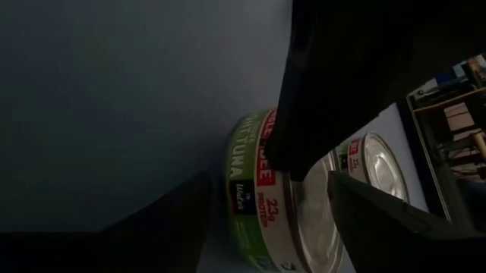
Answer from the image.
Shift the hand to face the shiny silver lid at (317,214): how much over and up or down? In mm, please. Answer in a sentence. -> The lateral and vertical move bringing the gripper in line with the shiny silver lid at (317,214) is 21 mm to the right and 13 mm down.
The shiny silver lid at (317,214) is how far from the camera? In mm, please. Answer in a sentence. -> The shiny silver lid at (317,214) appears at a camera distance of 106 mm.
